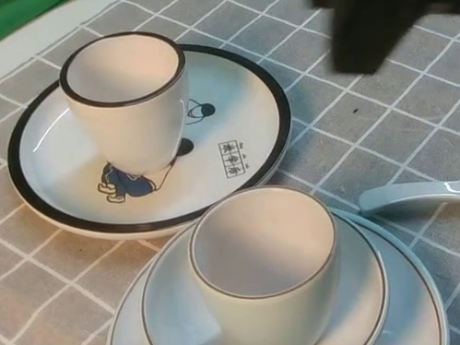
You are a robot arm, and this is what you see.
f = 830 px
To fit around the black-rimmed white cup at pixel (122,80), the fingers should spread 0.071 meters.
